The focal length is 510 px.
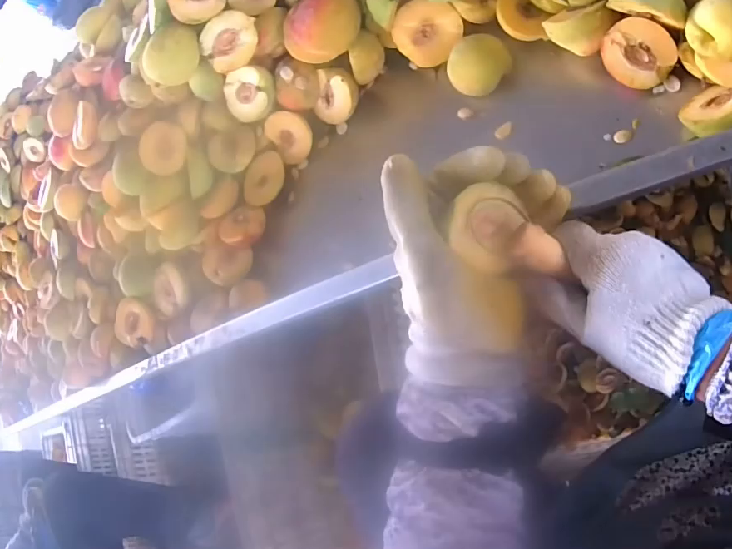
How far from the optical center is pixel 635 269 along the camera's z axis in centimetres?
25.2

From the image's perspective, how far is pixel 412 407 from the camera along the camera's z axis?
28.8cm

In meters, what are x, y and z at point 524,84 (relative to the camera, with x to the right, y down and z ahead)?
(0.131, -0.168, 0.409)

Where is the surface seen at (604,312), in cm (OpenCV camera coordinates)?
(13.0, 2.1, 25.9)

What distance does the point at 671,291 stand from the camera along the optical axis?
0.798 feet

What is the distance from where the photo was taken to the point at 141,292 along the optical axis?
62.3 centimetres

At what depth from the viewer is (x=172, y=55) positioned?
1.419ft

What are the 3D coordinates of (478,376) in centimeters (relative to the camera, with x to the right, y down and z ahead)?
(6.3, 5.7, 28.0)

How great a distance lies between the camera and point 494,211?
0.294 m

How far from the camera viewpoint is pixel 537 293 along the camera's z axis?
0.288m

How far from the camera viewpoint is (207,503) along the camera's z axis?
43.67 inches

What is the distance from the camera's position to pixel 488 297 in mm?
284
